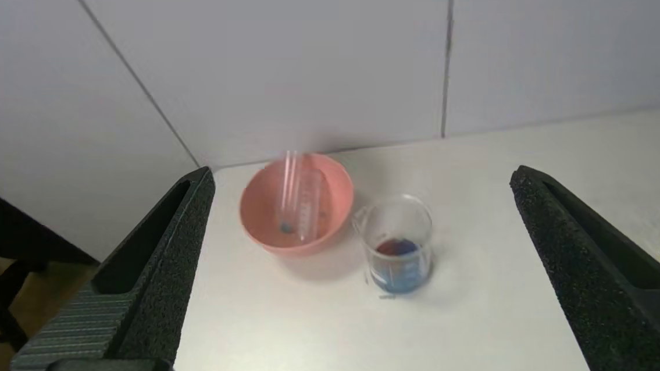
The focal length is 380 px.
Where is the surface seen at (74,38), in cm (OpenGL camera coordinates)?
(-30.1, 17.4, -44.4)

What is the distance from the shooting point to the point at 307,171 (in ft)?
1.760

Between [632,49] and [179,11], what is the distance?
0.553m

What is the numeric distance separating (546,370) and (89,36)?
0.628 m

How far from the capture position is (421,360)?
408 mm

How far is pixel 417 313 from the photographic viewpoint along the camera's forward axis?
17.36 inches

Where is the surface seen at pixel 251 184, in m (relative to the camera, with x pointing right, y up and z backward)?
(-0.105, 0.001, -0.508)

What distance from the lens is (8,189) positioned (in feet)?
2.258

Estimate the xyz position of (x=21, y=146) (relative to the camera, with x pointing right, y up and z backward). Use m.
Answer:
(-0.483, 0.062, -0.591)

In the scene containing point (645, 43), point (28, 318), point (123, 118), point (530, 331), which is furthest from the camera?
point (28, 318)

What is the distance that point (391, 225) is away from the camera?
0.455 m

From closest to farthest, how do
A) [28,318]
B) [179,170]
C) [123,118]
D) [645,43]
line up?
1. [645,43]
2. [123,118]
3. [179,170]
4. [28,318]

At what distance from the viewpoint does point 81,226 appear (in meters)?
0.795

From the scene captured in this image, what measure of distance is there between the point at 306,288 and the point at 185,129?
0.298 metres

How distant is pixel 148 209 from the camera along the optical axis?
2.440 ft

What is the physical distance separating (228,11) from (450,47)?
0.879ft

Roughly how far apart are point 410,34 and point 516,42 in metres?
0.134

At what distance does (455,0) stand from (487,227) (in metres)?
0.279

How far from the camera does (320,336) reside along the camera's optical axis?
0.447 meters

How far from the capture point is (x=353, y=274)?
48.8cm

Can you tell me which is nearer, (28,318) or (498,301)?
(498,301)

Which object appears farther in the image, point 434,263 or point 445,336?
point 434,263

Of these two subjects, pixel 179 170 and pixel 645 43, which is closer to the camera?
pixel 645 43
